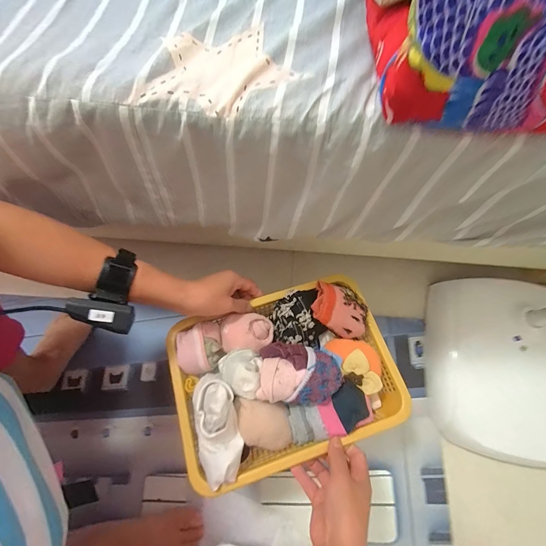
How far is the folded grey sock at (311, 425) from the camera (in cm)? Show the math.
Edge pixels: (301, 406), (308, 443)
True size ≈ 5.1 cm
Apparent size = √((308 - 301)² + (443 - 406)²) = 38 px
Focal length ≈ 280 px
Distance = focal length · true size / apparent size = 280 · 5.1 / 38 = 37.6 cm
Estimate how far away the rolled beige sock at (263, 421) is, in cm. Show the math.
Edge pixels: (237, 423), (290, 423)
True size ≈ 6.9 cm
Apparent size = 290 - 237 = 53 px
Distance = focal length · true size / apparent size = 280 · 6.9 / 53 = 36.5 cm
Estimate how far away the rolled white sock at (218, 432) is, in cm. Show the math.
Edge pixels: (206, 374), (229, 483)
True size ≈ 13.7 cm
Apparent size = √((229 - 206)² + (483 - 374)²) = 111 px
Distance = focal length · true size / apparent size = 280 · 13.7 / 111 = 34.6 cm
